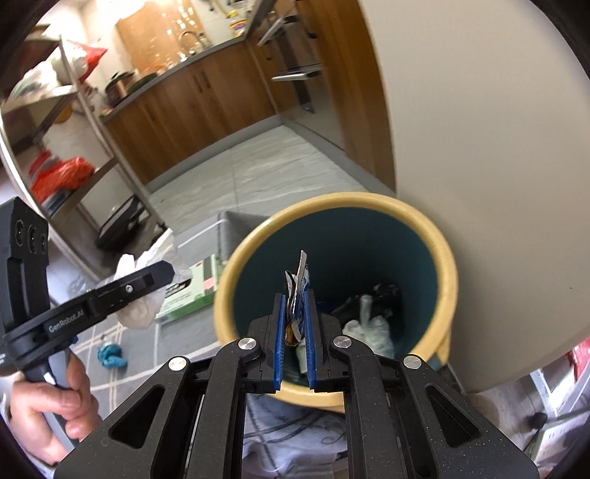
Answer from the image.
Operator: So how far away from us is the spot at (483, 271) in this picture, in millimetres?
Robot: 169 mm
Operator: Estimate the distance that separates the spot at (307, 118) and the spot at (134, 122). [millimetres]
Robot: 1295 mm
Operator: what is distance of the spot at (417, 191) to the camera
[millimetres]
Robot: 244 mm
